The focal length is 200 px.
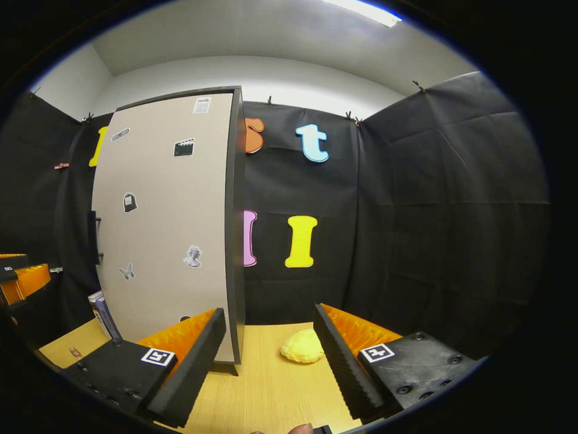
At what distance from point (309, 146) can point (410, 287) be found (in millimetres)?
970

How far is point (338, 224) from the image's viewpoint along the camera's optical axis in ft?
3.62

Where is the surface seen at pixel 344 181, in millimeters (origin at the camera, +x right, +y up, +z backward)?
(339, 243, -1111)

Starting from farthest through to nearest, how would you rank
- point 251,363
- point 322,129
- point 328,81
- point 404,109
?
point 328,81 > point 322,129 > point 404,109 > point 251,363

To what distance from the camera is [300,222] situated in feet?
3.40

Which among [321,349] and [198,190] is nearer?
[198,190]

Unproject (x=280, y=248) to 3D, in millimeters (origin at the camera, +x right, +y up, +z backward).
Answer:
(-41, -187, -1011)

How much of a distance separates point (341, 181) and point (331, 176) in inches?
2.93

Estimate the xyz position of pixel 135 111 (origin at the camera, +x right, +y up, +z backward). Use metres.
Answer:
(-0.399, 0.336, -0.320)

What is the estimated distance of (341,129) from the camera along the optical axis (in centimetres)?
111.1

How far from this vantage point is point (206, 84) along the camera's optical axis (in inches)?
39.07

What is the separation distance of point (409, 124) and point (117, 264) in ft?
4.06

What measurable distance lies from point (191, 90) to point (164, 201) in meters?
0.34

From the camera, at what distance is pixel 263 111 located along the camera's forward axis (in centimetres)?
96.1

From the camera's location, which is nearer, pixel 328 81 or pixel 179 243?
pixel 179 243

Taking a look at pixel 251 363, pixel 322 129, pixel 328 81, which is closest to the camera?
pixel 251 363

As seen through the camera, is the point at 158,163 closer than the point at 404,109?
Yes

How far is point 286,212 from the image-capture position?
1012 mm

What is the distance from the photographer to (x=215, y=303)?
0.35 meters

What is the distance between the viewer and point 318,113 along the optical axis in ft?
3.51

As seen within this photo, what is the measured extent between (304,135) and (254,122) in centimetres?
29.6

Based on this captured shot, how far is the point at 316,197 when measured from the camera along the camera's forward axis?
1059 millimetres

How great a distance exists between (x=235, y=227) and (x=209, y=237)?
60 millimetres
